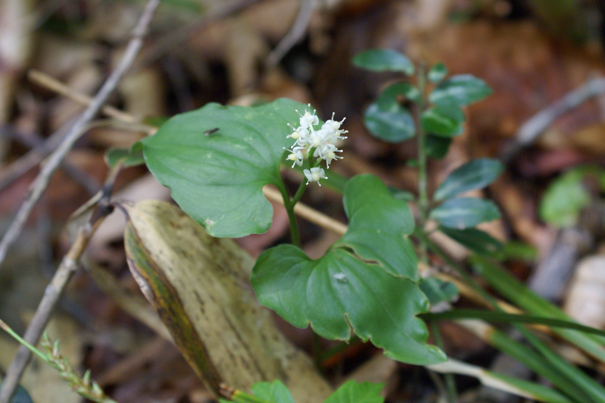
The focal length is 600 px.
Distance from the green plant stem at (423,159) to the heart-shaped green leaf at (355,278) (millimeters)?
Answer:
56 mm
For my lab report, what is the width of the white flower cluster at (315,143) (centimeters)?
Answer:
1.1 cm
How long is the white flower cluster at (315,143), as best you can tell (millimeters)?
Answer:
16 mm
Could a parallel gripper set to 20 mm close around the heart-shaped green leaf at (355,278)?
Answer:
no
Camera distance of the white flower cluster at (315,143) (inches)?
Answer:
4.6 in
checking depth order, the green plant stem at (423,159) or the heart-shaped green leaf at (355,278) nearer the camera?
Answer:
the heart-shaped green leaf
